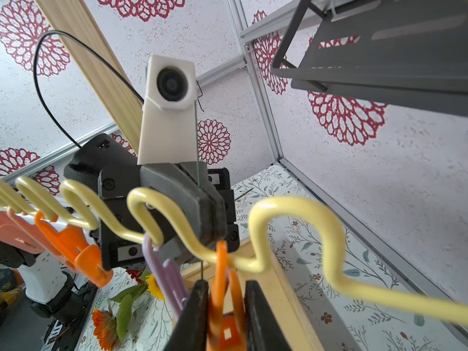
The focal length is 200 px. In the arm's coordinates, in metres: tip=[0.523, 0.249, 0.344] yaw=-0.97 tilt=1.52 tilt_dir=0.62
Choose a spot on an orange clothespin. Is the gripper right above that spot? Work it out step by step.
Orange clothespin: at (221, 346)
Going straight down, the gripper lands at: (227, 293)
Error right in the image ≈ -0.006 m
Error up in the image ≈ -0.016 m
Image right, in the arm's axes = (cos(yaw), sin(yaw)) = (cos(-0.97), sin(-0.97)) = (0.565, -0.825)
Image up, in the arm's axes = (-sin(yaw), cos(yaw)) = (0.825, 0.565)
Move = error right · image right + error up · image up = -0.006 · (0.565, -0.825) + (-0.016) · (0.825, 0.565) = (-0.017, -0.004) m
Goal = tip + move = (0.523, 0.249) + (-0.017, -0.004) = (0.506, 0.245) m
Length of the move = √((-0.017)² + (-0.004)²) = 0.017 m
Lined up (within 0.02 m)? 0.017 < 0.02, so yes
